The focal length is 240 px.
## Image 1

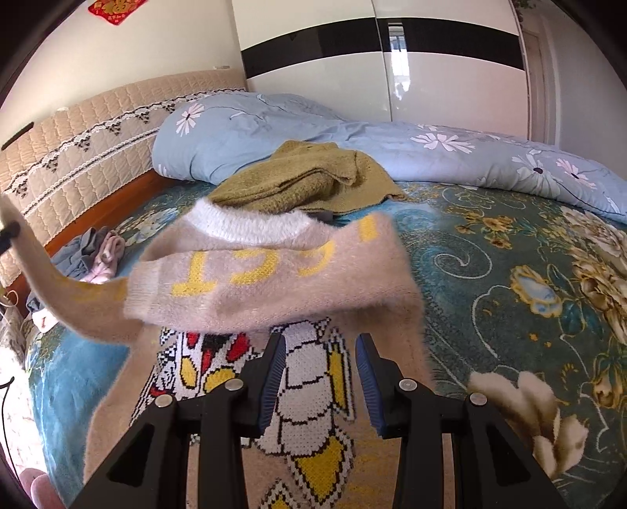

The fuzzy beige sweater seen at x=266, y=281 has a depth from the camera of 21.6 centimeters.
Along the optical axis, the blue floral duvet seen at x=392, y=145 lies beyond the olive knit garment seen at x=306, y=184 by 19.5 centimeters.
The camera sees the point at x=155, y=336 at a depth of 20.0 centimeters.
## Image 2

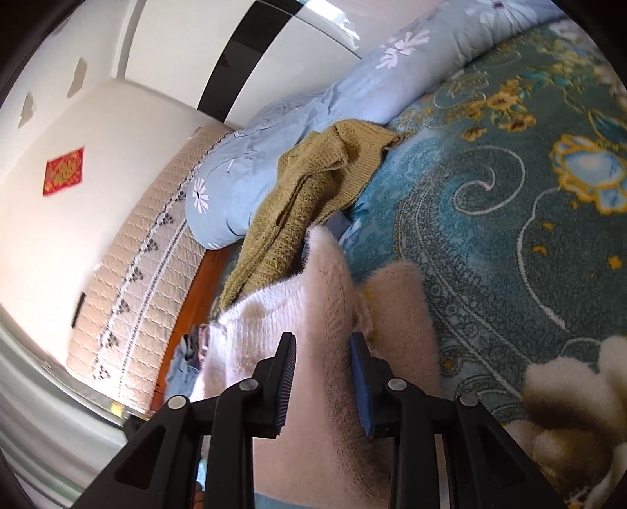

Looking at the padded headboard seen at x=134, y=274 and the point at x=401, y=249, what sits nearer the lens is the point at x=401, y=249.
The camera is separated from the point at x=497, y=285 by 12.1 centimeters.
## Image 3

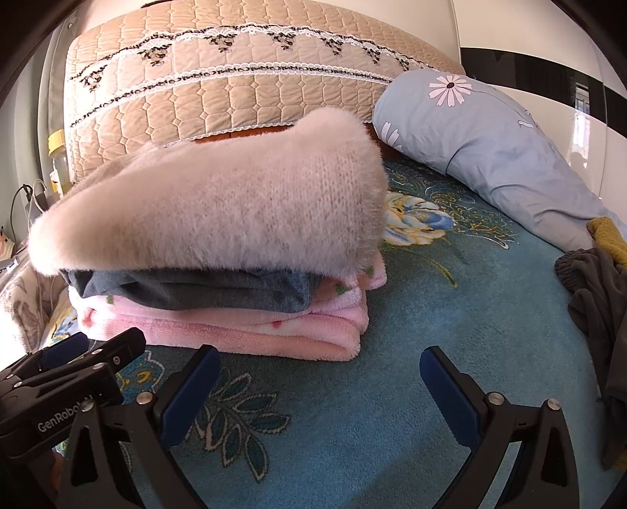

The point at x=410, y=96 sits 51.5 centimeters from the camera.
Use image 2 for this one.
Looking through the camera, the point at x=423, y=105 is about 28.6 centimeters away.
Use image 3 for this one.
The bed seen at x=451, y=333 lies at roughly 16.9 centimeters from the camera.
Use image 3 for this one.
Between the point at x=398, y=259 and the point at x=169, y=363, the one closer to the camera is the point at x=169, y=363.
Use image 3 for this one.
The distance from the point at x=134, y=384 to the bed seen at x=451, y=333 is 25.5 centimeters.
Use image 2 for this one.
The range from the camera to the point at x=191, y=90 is 133.7 centimeters.
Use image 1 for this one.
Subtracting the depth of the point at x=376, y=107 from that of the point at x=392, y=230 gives -111.8 centimeters.
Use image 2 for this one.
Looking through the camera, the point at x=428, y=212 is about 20.3 centimeters away.
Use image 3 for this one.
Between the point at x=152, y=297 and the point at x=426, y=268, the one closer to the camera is the point at x=152, y=297.
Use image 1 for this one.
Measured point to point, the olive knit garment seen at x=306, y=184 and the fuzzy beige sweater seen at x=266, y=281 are 20.2 centimeters apart.
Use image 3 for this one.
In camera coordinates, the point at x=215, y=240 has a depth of 8.5 centimeters.
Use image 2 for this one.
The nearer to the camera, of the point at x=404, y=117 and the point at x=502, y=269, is the point at x=502, y=269.
